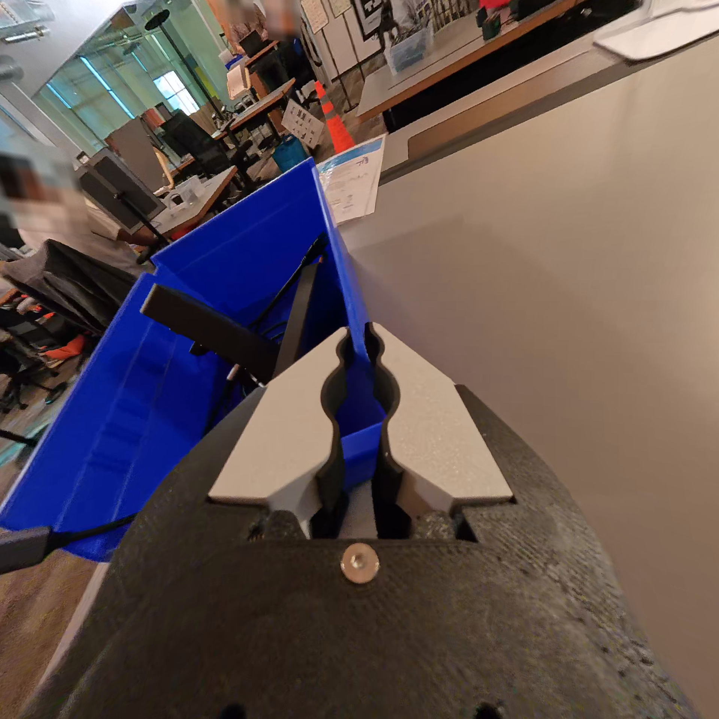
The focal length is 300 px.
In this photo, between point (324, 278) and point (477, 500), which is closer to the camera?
point (477, 500)

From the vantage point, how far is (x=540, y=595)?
47 mm

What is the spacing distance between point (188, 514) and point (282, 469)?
0.020 m

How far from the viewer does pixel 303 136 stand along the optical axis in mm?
3629

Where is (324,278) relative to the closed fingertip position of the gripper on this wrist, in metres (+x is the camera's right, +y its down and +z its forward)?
(-0.032, -0.058, 0.121)

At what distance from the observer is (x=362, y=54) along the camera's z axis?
454.4cm

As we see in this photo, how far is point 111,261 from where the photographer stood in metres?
1.660

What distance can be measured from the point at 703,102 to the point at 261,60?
5901mm

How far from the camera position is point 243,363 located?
0.241m

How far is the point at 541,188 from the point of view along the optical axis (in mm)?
283

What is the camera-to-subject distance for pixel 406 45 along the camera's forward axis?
1.492 metres

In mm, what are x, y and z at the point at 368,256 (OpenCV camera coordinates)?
(10, -117, 344)

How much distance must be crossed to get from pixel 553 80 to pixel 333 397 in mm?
551

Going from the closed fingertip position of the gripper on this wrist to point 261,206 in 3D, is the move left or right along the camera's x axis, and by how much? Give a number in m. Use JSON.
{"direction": "left", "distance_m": 0.104}

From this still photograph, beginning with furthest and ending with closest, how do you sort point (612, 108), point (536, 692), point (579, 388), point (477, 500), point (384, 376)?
point (612, 108), point (579, 388), point (384, 376), point (477, 500), point (536, 692)

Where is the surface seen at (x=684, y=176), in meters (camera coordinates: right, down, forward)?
(0.240, -0.135, 0.223)

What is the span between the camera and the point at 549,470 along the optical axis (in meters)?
0.070

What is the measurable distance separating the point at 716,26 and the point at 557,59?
0.570 ft

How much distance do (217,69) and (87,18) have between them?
1890mm

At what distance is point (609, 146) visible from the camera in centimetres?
27.7

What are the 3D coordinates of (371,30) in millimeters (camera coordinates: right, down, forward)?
(84, -2270, 2081)

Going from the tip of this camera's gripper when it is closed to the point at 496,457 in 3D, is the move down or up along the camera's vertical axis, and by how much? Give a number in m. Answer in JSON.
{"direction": "down", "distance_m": 0.039}

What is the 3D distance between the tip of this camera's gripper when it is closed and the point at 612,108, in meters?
0.385

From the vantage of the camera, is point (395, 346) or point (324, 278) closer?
point (395, 346)

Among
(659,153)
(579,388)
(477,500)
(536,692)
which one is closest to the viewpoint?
(536,692)

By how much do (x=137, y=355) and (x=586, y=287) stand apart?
357 millimetres

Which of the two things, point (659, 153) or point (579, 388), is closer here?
point (579, 388)
